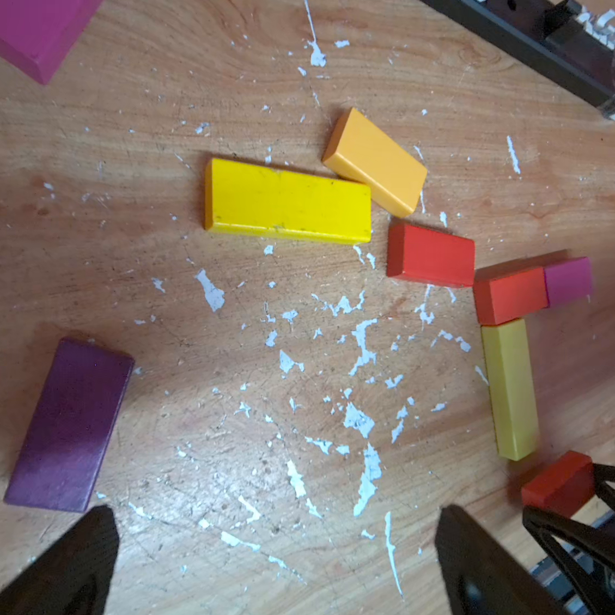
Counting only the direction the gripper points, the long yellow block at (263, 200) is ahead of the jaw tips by 11.8 cm.
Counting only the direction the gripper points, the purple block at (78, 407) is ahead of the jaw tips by 5.0 cm.
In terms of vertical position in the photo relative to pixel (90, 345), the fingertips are further down.
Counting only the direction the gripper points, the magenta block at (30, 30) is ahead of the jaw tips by 10.5 cm.
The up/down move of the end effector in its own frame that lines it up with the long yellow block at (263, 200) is 5.5 cm up.
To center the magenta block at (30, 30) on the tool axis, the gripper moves 9.2 cm left and 11.6 cm up.
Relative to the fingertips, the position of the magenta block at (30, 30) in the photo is higher.
